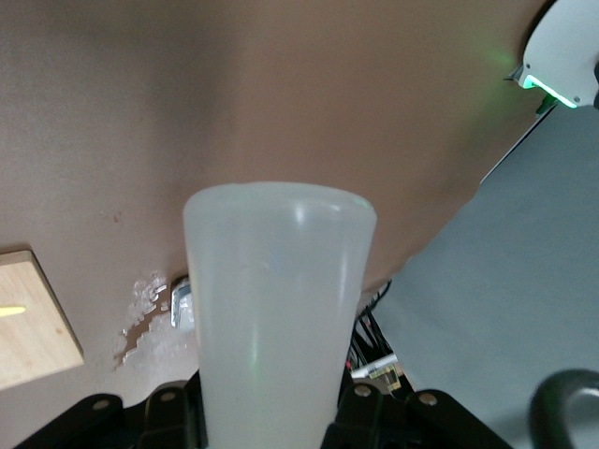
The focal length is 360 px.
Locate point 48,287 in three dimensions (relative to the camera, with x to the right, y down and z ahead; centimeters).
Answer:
(-31.4, 7.6, 44.4)

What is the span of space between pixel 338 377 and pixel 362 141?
41.3 cm

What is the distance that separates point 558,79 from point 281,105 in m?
0.36

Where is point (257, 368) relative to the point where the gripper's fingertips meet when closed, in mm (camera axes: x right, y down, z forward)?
(-3, -14, -49)

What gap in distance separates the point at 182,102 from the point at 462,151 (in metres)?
0.51

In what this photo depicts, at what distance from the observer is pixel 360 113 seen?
1.481 feet

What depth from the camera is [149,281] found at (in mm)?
547

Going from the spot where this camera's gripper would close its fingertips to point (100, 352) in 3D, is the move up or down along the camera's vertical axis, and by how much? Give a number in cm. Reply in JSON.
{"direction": "down", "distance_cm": 17.5}

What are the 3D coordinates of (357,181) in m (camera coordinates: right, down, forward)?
(0.089, -0.071, 0.575)

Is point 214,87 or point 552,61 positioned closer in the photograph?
point 214,87

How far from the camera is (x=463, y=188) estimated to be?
2.587ft

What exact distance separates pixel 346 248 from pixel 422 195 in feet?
2.14

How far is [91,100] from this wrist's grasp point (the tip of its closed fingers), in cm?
26.6

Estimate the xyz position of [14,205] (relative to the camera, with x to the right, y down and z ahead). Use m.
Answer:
(-0.275, -0.020, 0.344)

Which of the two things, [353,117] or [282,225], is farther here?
[353,117]

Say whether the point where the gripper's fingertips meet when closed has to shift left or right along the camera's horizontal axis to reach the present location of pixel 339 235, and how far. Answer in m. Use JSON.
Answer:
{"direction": "right", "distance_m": 0.023}

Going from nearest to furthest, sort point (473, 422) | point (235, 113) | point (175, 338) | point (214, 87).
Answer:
point (473, 422) < point (214, 87) < point (235, 113) < point (175, 338)

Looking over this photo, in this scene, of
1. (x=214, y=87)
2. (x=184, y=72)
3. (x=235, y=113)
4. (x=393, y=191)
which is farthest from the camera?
(x=393, y=191)

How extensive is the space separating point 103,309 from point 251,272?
543mm

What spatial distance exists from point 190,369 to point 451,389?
4.451 feet

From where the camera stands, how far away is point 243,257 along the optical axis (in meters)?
0.11

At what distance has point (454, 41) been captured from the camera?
42.0 centimetres

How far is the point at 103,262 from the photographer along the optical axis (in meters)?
0.47

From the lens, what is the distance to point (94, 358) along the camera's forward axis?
0.68 meters

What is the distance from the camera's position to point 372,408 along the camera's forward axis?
107mm

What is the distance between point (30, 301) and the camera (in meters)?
0.44
